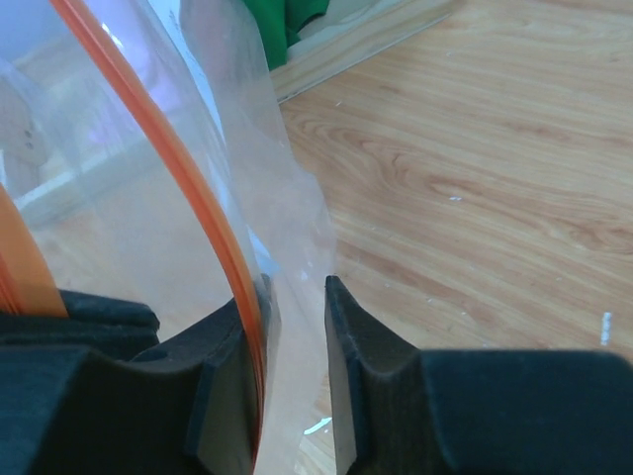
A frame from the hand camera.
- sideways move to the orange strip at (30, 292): Left 62 millimeters
